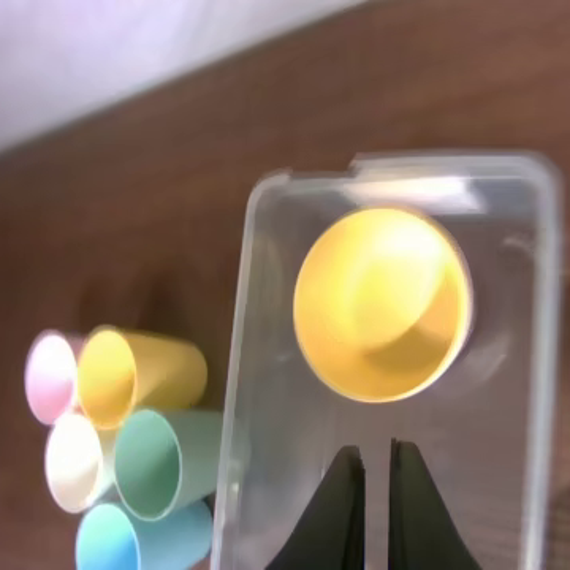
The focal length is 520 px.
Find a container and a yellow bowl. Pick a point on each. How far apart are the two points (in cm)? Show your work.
Container: at (475, 420), depth: about 33.9 cm
Yellow bowl: at (385, 284), depth: about 36.1 cm
Difference across the image: about 10.8 cm
Depth difference = 36.1 - 33.9 = 2.2 cm
Straight-line distance = sqrt(difference across the image^2 + depth difference^2) = sqrt(10.8^2 + 2.2^2) = 11.0 cm
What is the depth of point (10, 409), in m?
0.630
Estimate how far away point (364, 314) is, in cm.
36.5
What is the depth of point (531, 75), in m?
0.348
